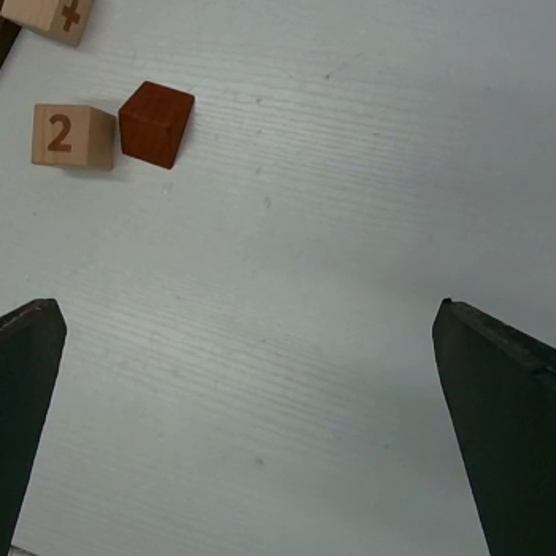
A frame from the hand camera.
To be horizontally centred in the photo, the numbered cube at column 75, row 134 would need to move right.
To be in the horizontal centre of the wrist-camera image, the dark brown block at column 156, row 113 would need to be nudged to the right.
